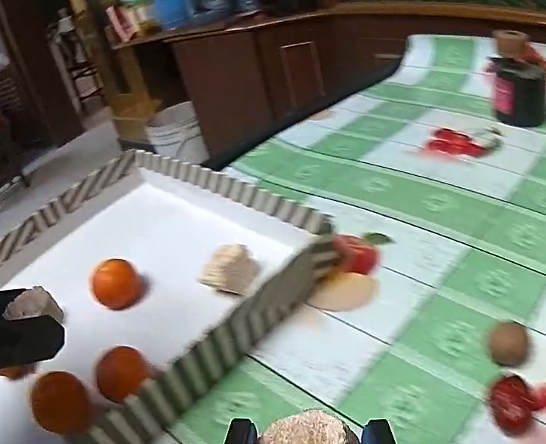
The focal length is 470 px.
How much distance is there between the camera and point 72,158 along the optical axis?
3063 mm

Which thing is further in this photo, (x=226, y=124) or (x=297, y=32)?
(x=226, y=124)

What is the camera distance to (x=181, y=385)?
210 millimetres

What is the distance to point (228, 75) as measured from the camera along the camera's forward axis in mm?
1548

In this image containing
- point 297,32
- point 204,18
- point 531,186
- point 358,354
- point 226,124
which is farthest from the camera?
point 226,124

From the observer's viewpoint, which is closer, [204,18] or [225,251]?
[225,251]

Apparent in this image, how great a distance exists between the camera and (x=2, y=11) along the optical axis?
2845mm

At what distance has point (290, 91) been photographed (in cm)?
150.2

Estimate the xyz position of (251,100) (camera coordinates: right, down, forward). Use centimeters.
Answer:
(-7.6, -41.6, 154.7)

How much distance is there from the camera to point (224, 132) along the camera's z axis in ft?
5.69

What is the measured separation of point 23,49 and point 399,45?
3038 millimetres

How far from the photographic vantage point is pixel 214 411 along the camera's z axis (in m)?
0.21

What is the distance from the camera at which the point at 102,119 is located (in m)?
3.71

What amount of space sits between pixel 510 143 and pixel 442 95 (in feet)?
0.47

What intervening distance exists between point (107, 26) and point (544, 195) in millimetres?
2040

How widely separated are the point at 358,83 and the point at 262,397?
1.450ft

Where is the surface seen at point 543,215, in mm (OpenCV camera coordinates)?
(185, -12, 284)

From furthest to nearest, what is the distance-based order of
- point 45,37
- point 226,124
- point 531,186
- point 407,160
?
point 45,37
point 226,124
point 407,160
point 531,186

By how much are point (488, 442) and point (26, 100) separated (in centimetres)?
393.6

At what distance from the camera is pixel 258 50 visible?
1.42m

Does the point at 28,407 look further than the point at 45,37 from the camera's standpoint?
No

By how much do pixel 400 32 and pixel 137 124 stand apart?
140.7 cm

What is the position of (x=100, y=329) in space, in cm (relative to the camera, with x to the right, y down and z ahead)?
(-11.0, 6.5, 27.7)
